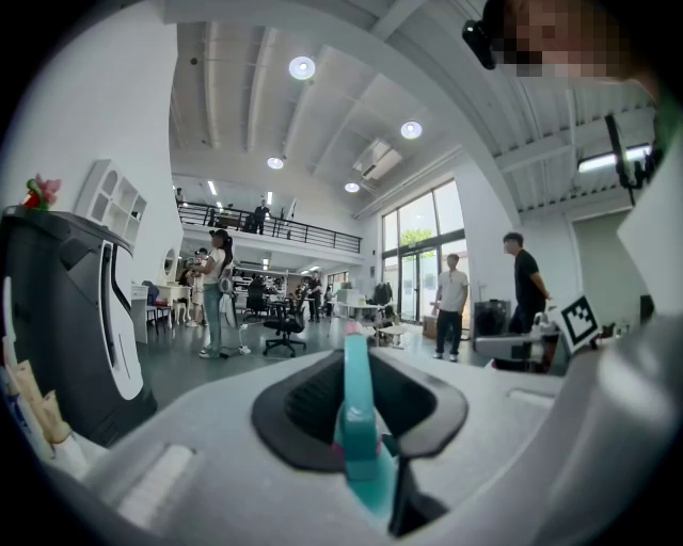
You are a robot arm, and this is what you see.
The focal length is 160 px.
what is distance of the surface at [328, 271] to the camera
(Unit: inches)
293.3 in.

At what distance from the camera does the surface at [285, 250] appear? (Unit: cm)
508.1 cm.

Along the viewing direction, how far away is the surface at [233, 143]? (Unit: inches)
155.8 in.

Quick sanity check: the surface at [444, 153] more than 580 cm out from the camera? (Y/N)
N.

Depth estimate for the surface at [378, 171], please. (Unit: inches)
178.0 in.

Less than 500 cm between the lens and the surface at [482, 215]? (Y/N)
Y.

